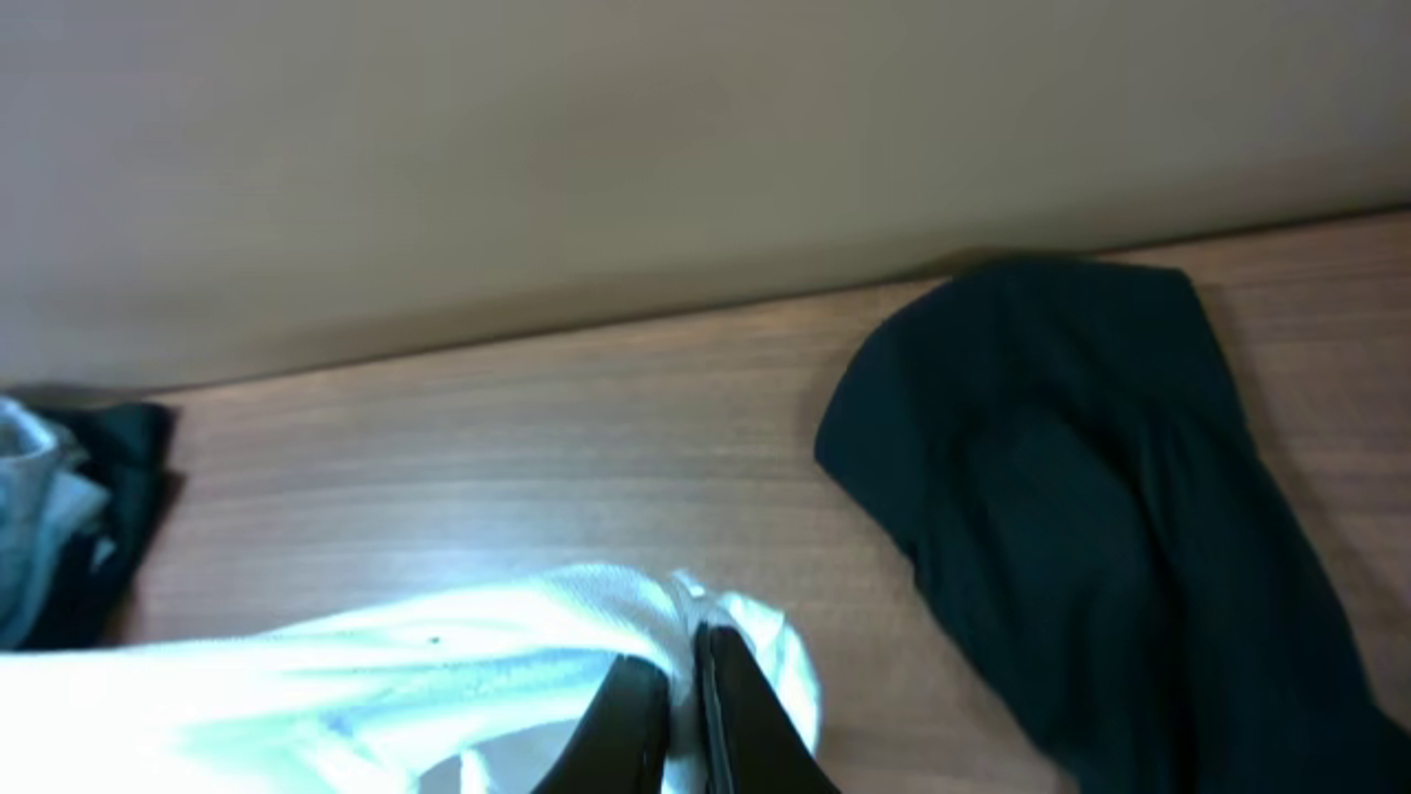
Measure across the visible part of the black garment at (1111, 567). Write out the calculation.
Real size ≈ 13.6 cm
Opposite edges: (957, 641), (1277, 488)
Size in pixels = sqrt((1277 - 957)^2 + (641 - 488)^2) = 355 px
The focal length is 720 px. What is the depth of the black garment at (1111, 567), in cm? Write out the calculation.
Distance = focal length * real size / size in pixels = 720 * 13.6 / 355 = 27.6 cm
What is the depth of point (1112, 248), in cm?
35.6
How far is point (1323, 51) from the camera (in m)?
0.241
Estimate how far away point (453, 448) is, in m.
0.469
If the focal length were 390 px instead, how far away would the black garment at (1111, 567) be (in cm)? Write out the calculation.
Distance = focal length * real size / size in pixels = 390 * 13.6 / 355 = 14.9 cm
